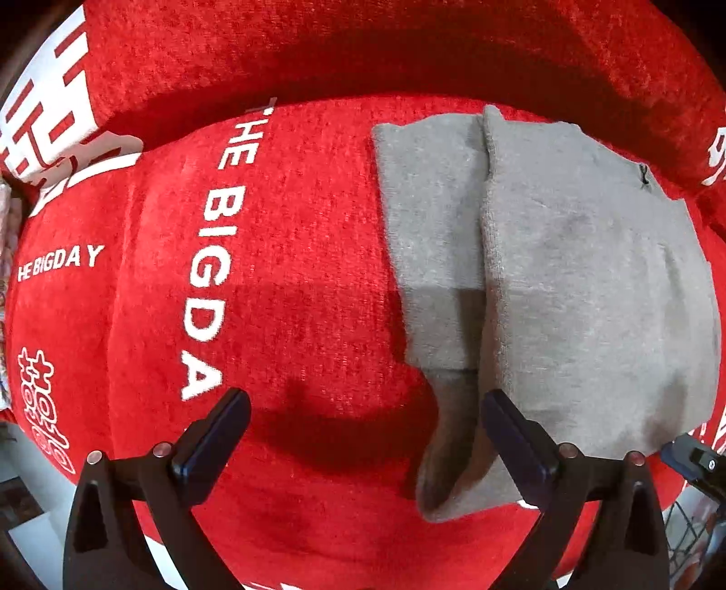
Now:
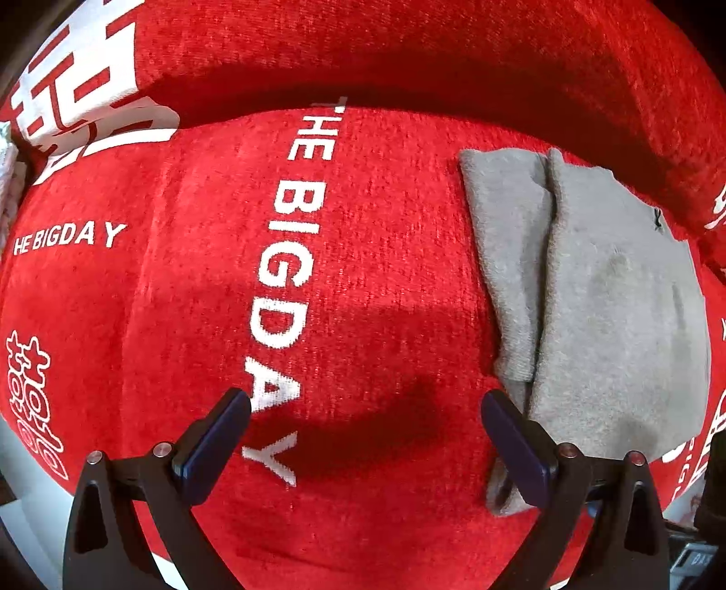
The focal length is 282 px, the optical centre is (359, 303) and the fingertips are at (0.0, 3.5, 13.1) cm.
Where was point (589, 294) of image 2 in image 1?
[534, 262]
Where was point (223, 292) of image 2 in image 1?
[165, 296]
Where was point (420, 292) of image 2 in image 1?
[323, 278]
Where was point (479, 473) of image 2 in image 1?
[401, 466]
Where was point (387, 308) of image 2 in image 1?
[291, 298]
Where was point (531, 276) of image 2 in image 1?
[454, 249]
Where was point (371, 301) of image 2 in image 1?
[277, 292]
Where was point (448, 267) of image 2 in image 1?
[355, 249]
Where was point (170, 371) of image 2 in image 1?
[137, 368]
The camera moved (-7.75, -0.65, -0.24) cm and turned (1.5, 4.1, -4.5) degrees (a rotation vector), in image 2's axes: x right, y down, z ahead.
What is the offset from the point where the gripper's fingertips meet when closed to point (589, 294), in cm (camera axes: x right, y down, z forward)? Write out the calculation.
In image 1: (534, 262)
Lens distortion: too large to triangulate
Estimated depth ≈ 17.1 cm
Right of the camera ≈ 18.5 cm
Down from the camera ≈ -0.7 cm
Offset = (right, down, depth) − fingertips = (18.5, -0.7, 17.1) − (0.0, 3.5, 13.1) = (18.5, -4.2, 4.0) cm
Between the fingers? no
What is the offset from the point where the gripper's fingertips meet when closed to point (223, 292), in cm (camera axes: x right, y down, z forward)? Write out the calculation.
In image 1: (165, 296)
Lens distortion: too large to triangulate
Estimated depth ≈ 19.2 cm
Right of the camera ≈ -10.2 cm
Down from the camera ≈ -0.8 cm
Offset = (right, down, depth) − fingertips = (-10.2, -0.8, 19.2) − (0.0, 3.5, 13.1) = (-10.2, -4.3, 6.1) cm
Between the fingers? no
